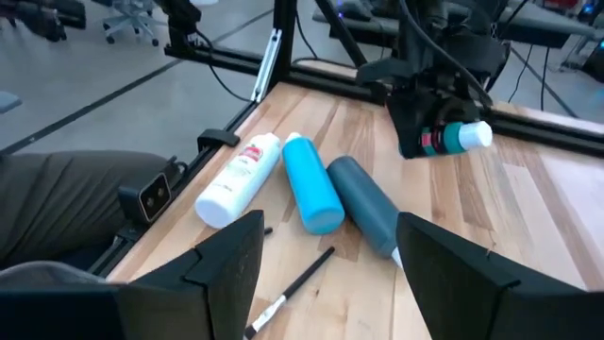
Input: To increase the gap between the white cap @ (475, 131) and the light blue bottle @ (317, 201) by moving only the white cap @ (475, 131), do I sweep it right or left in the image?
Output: right
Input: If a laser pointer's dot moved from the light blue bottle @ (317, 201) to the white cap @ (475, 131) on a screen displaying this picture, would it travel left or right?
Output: right
